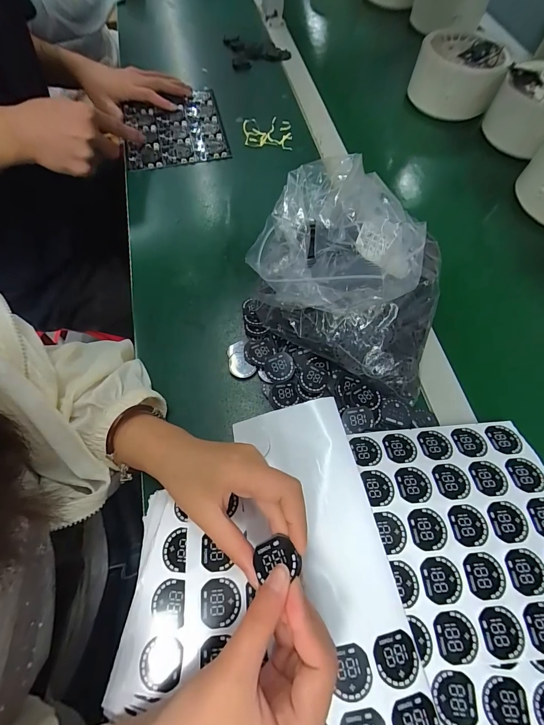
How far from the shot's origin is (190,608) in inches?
9.11

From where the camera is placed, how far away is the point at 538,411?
0.658 metres

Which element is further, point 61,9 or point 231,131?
point 61,9

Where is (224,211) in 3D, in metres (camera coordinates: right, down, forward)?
(-0.068, -0.214, 0.454)

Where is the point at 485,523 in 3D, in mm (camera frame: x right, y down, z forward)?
(168, 127, 254)

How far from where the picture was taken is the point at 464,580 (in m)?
0.237

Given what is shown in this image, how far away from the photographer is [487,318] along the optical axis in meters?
0.652

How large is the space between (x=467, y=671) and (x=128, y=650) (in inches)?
9.10

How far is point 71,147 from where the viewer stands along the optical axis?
1.320 feet

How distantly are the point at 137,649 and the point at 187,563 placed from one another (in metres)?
0.059

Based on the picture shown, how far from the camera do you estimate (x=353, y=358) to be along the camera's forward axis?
0.324m

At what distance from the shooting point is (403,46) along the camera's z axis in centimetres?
78.7

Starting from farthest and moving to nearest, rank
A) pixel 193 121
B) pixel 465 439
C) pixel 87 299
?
pixel 87 299, pixel 193 121, pixel 465 439

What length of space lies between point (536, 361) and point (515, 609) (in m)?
0.565

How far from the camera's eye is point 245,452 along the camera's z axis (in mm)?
234

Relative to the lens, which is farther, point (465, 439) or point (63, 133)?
point (63, 133)

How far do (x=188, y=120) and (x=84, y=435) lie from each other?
20.15 inches

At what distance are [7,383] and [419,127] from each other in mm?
737

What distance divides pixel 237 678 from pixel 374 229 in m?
0.325

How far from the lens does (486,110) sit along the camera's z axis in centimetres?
51.8

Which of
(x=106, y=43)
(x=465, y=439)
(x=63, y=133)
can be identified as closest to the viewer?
(x=465, y=439)

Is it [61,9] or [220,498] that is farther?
[61,9]

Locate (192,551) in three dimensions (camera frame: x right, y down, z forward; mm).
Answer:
(-61, 145, 247)
